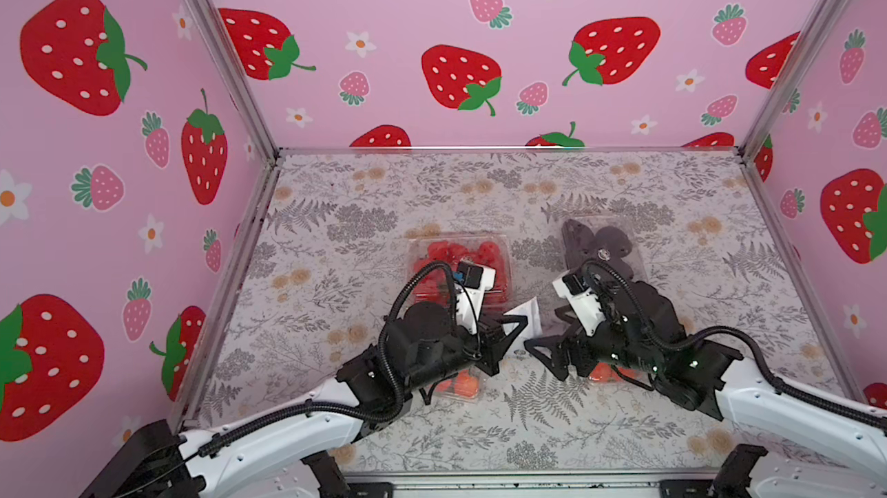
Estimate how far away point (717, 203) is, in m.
1.142
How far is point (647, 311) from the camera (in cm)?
61.3
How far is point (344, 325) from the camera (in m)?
0.951
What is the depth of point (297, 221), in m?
1.108
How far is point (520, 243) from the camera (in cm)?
107.2
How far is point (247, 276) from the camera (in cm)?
102.4
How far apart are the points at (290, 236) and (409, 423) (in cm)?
47.8
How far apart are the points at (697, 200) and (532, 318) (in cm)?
59.3
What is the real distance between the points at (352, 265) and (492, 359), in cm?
46.8
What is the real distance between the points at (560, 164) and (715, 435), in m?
0.644
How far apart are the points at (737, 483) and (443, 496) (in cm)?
42.4
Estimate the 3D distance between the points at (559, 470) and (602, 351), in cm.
24.2
